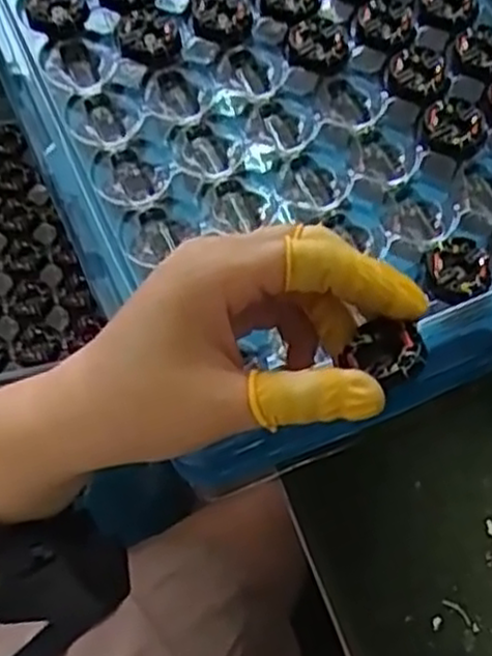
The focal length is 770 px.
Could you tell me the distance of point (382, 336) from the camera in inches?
11.17

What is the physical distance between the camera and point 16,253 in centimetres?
65.7

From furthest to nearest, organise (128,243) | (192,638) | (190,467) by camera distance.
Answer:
1. (192,638)
2. (128,243)
3. (190,467)

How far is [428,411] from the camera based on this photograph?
0.388 meters

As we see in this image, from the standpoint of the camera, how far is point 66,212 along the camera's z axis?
0.376 m

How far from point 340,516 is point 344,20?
26.4 centimetres

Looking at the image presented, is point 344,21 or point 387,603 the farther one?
point 344,21

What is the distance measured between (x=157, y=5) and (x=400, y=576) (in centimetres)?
32.4

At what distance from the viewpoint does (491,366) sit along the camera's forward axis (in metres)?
0.377

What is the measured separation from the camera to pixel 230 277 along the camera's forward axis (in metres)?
0.269

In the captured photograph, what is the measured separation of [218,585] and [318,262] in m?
0.385

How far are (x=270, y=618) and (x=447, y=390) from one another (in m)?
0.299

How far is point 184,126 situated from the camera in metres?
0.416

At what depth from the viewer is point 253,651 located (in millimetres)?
566

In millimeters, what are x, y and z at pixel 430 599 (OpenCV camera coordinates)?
(87, 129, 346)

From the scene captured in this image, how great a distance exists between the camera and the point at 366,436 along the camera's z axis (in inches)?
15.19

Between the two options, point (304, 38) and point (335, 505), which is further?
point (304, 38)

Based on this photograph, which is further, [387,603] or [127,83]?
[127,83]

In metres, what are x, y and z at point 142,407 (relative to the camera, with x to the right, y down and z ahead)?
(-0.035, 0.029, 0.274)

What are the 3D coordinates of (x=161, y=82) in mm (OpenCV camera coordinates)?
(-41, -123, 422)

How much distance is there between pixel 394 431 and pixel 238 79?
0.671ft

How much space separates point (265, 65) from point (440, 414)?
205 millimetres

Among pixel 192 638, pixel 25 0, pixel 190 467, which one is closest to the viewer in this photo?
pixel 190 467
